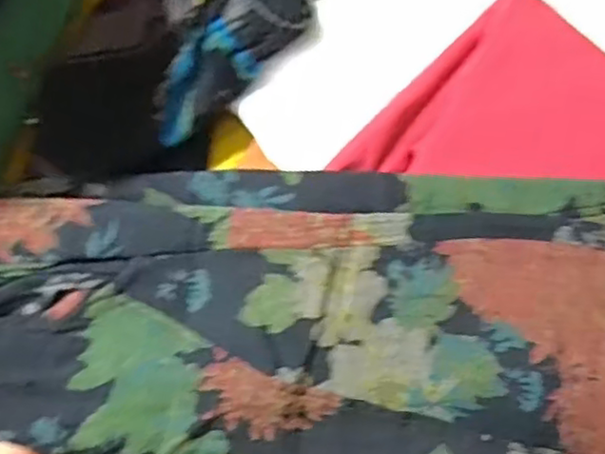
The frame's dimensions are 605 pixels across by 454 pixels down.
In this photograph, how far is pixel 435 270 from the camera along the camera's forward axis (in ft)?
1.466

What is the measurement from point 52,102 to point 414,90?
25.2 centimetres

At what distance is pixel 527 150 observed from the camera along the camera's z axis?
18.13 inches

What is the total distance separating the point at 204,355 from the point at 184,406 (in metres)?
0.039

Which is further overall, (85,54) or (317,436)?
(85,54)

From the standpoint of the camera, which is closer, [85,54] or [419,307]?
[419,307]

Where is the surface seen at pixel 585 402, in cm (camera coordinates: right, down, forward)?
(19.5, 11.9, 41.3)

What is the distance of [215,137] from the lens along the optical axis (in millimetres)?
537

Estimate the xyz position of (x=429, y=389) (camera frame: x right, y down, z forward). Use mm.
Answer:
(90, 115, 441)

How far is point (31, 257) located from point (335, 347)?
0.692 feet

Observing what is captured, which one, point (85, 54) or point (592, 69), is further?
point (85, 54)

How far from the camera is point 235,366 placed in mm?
457

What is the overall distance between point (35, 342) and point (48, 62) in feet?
0.620

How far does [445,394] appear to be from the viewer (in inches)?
17.18

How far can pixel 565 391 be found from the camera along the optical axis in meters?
0.415

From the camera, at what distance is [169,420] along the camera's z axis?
1.512ft

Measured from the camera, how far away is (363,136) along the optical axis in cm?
47.3

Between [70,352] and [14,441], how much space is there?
68 millimetres

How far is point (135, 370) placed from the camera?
468 mm

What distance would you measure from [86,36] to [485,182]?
0.296 meters

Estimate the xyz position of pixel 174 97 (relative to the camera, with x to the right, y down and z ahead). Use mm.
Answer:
(-87, -87, 506)
